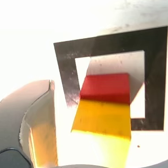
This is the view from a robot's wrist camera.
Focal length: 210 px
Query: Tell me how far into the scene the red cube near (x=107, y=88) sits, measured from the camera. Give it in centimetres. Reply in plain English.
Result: From the viewpoint of this photo, the red cube near (x=107, y=88) is 18.2 centimetres away.
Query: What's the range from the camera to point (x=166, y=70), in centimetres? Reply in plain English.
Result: The camera is separated from point (x=166, y=70) by 19.7 centimetres.
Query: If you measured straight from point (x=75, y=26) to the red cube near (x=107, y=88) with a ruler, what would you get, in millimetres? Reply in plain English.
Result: Point (x=75, y=26) and the red cube near (x=107, y=88) sit about 62 millimetres from each other.
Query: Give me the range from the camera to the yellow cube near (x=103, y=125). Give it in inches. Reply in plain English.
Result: The yellow cube near (x=103, y=125) appears at a camera distance of 5.8 inches.
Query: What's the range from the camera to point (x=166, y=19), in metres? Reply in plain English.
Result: The range from the camera to point (x=166, y=19) is 0.179 metres.
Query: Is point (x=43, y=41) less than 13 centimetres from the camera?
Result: no
